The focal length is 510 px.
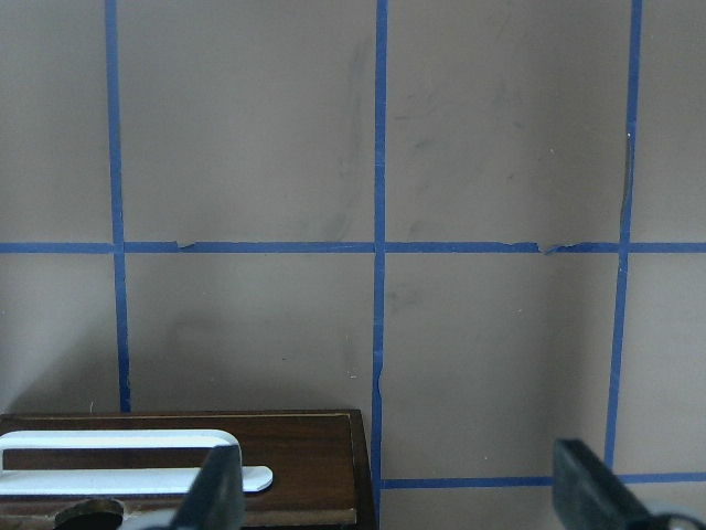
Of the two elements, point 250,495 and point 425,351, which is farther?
point 425,351

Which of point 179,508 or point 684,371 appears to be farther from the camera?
point 684,371

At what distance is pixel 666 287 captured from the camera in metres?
0.506

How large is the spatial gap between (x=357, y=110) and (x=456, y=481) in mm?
381

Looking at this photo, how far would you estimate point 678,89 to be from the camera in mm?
484

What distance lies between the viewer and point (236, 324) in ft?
1.614

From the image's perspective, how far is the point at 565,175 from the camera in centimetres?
48.9

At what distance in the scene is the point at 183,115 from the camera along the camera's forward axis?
18.46 inches

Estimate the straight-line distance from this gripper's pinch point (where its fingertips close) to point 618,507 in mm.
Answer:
68

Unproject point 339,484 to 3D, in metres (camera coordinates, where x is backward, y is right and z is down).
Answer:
(-0.366, -0.014, 0.160)

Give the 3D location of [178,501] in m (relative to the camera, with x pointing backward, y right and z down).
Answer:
(-0.344, -0.122, 0.162)

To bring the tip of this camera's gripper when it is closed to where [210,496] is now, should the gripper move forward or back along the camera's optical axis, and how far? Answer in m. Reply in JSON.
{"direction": "back", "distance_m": 0.043}

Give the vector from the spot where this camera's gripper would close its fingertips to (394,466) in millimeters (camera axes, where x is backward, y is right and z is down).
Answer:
(-355, 25, 147)

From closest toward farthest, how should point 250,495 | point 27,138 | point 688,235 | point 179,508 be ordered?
1. point 179,508
2. point 250,495
3. point 27,138
4. point 688,235

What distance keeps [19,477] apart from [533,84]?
0.528m

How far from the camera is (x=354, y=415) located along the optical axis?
1.602ft

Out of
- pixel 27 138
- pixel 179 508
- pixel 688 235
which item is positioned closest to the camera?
pixel 179 508

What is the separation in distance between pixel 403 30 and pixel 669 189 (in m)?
0.298

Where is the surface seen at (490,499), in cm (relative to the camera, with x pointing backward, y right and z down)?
(-52.3, 13.4, 24.4)

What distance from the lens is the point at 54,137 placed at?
466 millimetres

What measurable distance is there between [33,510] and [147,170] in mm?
286

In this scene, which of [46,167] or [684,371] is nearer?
[46,167]

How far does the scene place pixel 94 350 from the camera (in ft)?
1.604

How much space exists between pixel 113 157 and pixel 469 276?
353 mm

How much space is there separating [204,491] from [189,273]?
390 mm

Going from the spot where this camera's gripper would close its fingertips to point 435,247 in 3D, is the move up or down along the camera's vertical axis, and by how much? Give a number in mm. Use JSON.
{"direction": "up", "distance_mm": 73}

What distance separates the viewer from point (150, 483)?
1.152 ft
